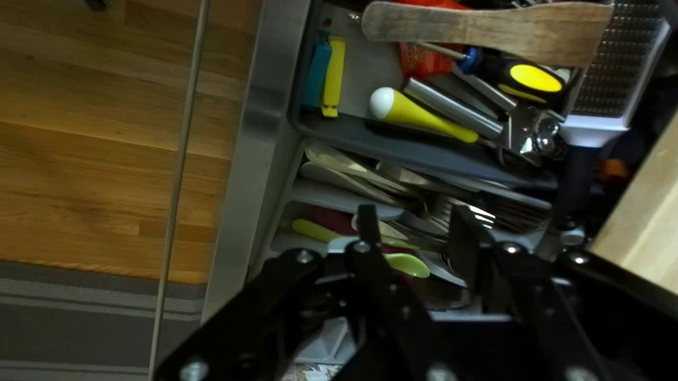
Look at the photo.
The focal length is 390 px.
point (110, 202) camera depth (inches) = 42.4
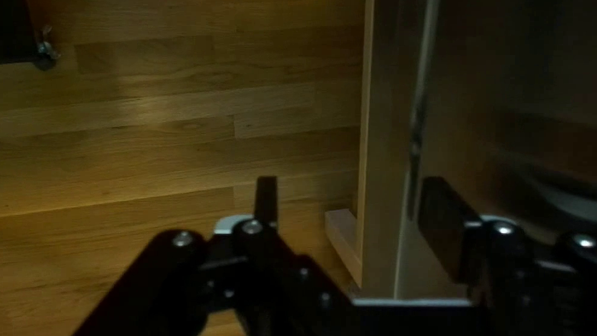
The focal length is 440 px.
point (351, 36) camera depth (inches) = 37.2
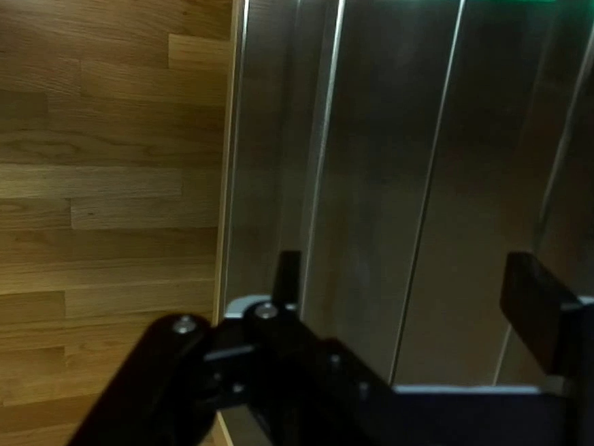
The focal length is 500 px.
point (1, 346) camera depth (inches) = 35.4
